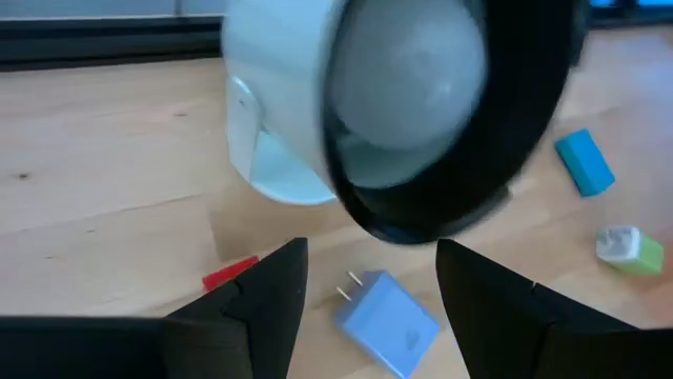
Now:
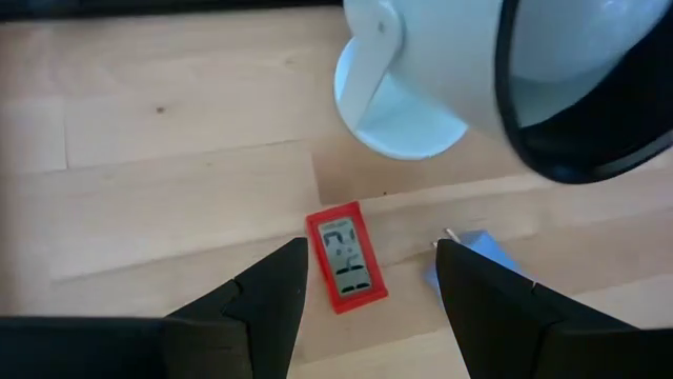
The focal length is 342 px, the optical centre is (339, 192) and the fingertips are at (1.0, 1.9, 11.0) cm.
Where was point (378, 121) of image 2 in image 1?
[273, 172]
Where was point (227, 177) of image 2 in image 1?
[114, 242]
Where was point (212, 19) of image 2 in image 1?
[90, 73]
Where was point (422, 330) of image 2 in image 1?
[338, 373]
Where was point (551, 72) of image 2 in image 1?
[403, 140]
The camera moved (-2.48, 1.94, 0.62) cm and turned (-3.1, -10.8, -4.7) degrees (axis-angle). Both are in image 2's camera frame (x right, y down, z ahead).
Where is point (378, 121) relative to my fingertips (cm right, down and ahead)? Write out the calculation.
Same point in image 1: (273, 172)
Lens distortion: small
Without the rotation = (273, 172) rotated by (3.1, 10.8, 4.7) degrees = (341, 151)
Disparity in x = 341 - 378 = -37 px
Pixels from centre = 341 - 339 = 2 px
Depth = (focal length · move right - pixels from centre · move ahead) / disparity = (342 · (-2.48) - 2 · 0.62) / (-37) = (-848.16 - 1.24) / (-37) = -849.4 / (-37) = 23.0 cm
Right of the camera = (x - centre x) · depth / focal length = (378 - 339) · 23.0 / 342 = 2.6 cm
Down from the camera = (y - centre y) · depth / focal length = (121 - 192) · 23.0 / 342 = -4.8 cm
Offset = (right, down, depth) - fingertips = (2.6, -4.8, 23.0) - (1.0, 1.9, 11.0) = (1.6, -6.7, 12.0) cm
Between the fingers? no
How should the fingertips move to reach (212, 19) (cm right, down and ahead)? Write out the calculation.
Same point in image 1: (90, 73)
Lens distortion: small
Without the rotation = (90, 73) rotated by (3.1, 10.8, 4.7) degrees = (184, 50)
Disparity in y = 50 - 19 = 31 px
Pixels from centre = 50 - 192 = -142 px
Depth = (focal length · move down - pixels from centre · move ahead) / disparity = (342 · 1.94 - (-142) · 0.62) / 31 = (663.48 - (-88.04)) / 31 = 751.52 / 31 = 24.2 cm
Right of the camera ≈ -9.1 cm
Down from the camera ≈ -12.4 cm
Offset = (right, down, depth) - fingertips = (-9.1, -12.4, 24.2) - (1.0, 1.9, 11.0) = (-10.1, -14.3, 13.2) cm
Between the fingers? no
